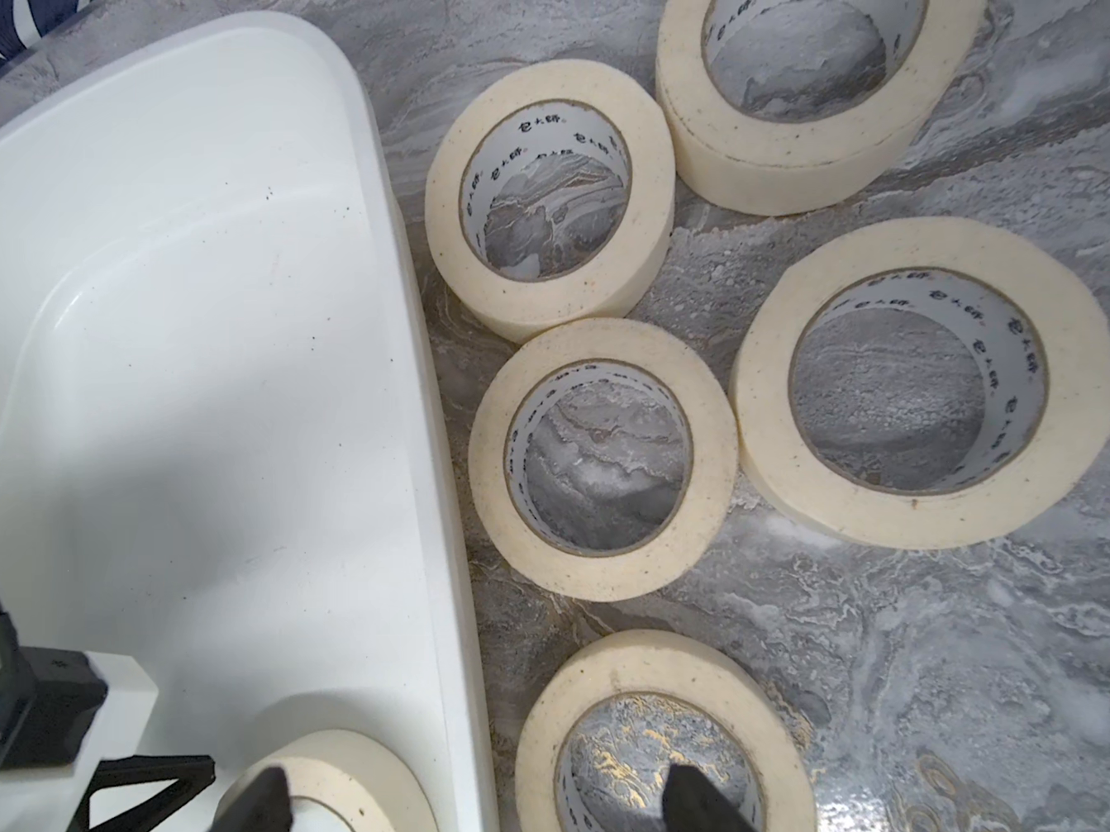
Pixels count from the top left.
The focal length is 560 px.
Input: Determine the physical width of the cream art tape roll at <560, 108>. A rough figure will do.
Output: 11 cm
